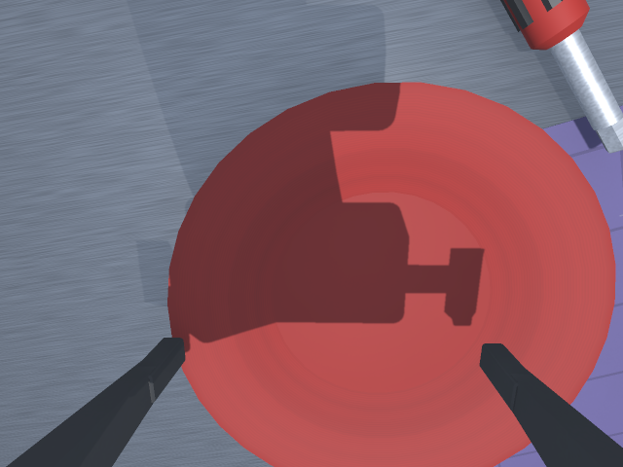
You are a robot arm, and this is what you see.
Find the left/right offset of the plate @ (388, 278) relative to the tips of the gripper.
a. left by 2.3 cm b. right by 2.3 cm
b
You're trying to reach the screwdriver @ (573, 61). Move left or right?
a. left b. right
b
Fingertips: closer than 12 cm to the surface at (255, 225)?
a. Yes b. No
a
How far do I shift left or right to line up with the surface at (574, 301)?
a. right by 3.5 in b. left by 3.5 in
a
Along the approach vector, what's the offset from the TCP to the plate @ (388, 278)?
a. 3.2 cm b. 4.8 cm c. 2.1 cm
c
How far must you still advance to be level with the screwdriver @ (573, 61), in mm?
14 mm
